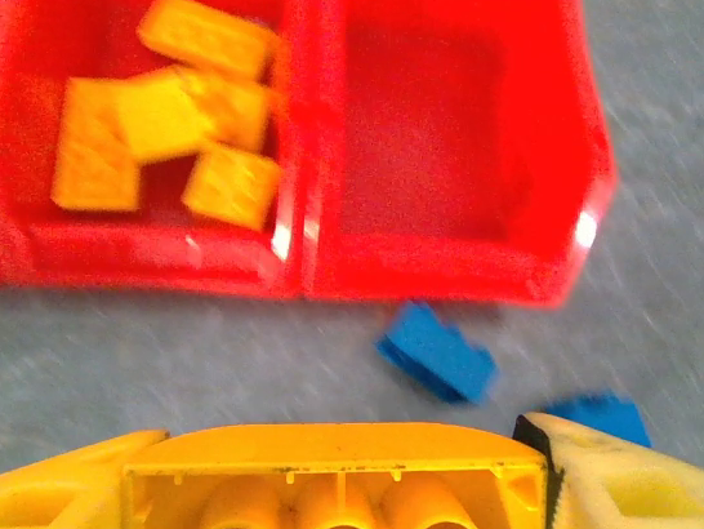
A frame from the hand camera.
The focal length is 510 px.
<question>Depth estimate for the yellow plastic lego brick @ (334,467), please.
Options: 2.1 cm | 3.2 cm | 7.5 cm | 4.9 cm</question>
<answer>7.5 cm</answer>
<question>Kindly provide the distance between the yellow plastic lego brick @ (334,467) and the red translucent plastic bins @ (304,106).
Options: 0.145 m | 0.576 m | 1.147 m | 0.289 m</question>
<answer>0.145 m</answer>
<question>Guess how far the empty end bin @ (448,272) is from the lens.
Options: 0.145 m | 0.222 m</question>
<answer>0.222 m</answer>
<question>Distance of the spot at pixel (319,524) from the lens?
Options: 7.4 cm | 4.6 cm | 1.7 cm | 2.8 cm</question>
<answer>7.4 cm</answer>
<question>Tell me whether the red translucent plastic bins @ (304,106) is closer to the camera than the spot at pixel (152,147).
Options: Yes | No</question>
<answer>Yes</answer>
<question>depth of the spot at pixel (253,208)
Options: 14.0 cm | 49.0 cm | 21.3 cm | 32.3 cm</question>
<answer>21.3 cm</answer>
